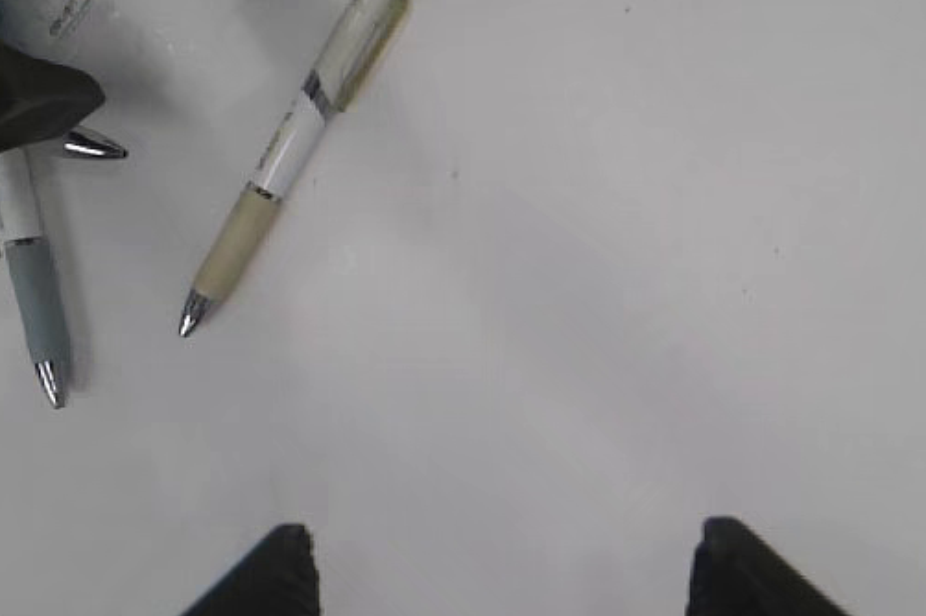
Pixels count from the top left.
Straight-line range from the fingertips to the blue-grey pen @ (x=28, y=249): 23.8 cm.
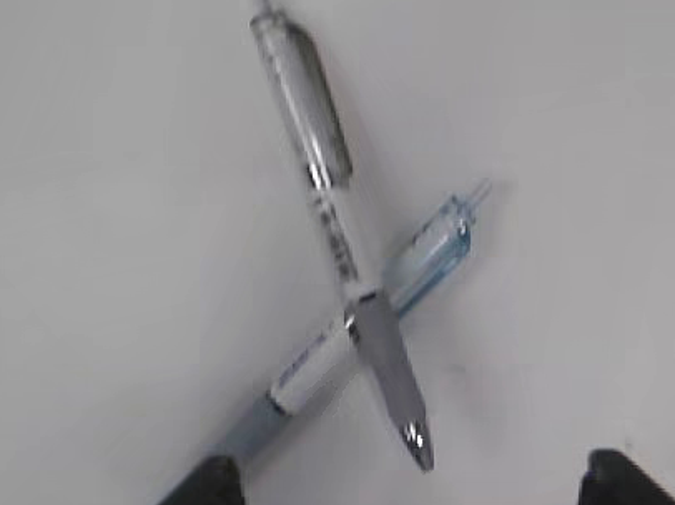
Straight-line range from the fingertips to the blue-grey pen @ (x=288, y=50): 15.5 cm.
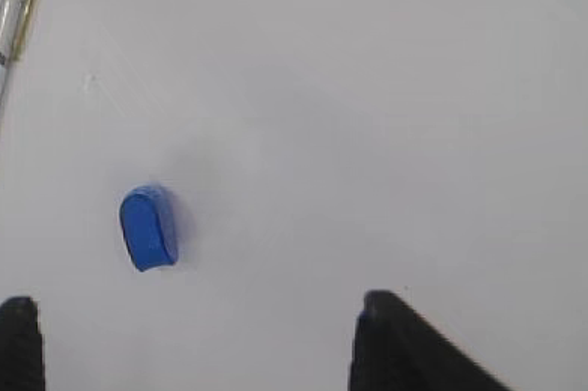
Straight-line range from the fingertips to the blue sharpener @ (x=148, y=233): 22.0 cm.
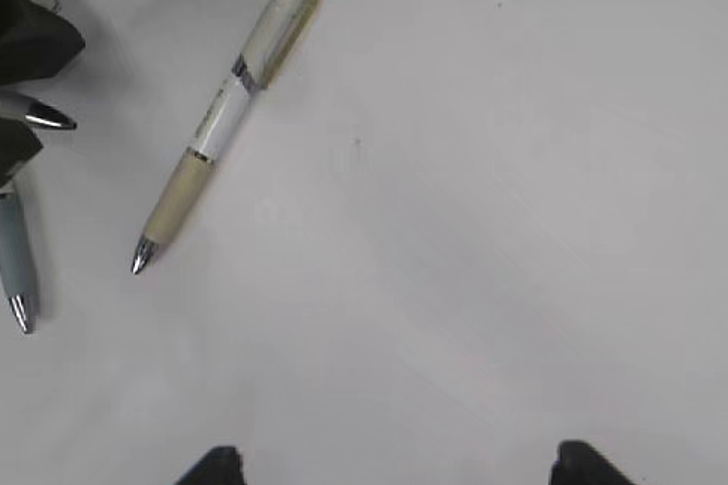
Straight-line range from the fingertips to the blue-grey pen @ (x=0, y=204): 23.8 cm.
